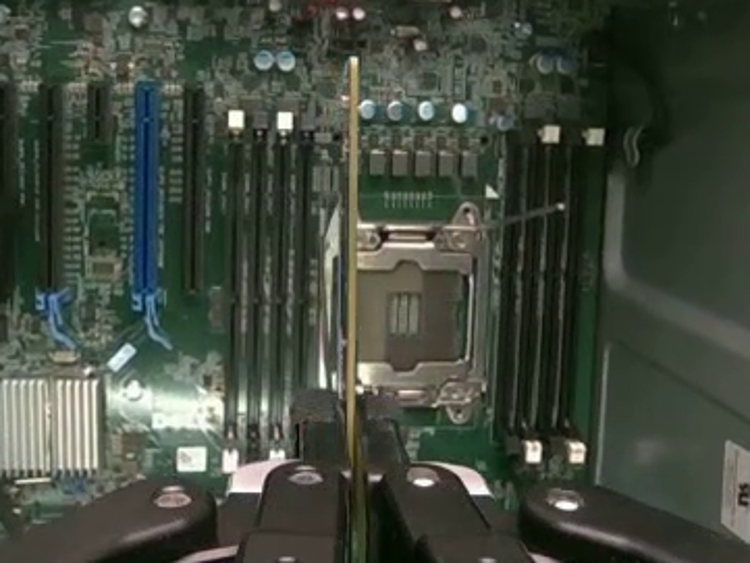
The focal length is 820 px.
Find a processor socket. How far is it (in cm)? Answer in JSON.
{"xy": [422, 271], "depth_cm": 36.9}
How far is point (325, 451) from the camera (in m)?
0.128
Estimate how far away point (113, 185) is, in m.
0.360
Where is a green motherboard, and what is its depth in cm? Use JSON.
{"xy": [167, 125], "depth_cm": 36.0}
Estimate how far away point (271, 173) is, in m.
0.362
